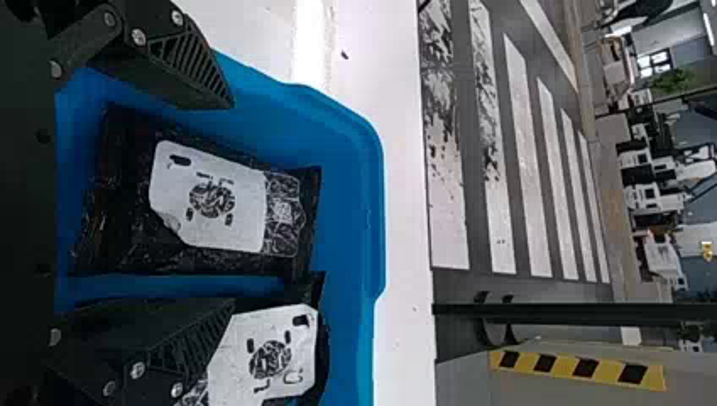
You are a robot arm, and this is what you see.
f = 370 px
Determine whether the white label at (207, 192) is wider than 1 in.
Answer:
Yes.
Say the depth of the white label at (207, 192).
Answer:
About 8 in.
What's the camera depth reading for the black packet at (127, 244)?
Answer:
About 7 in.
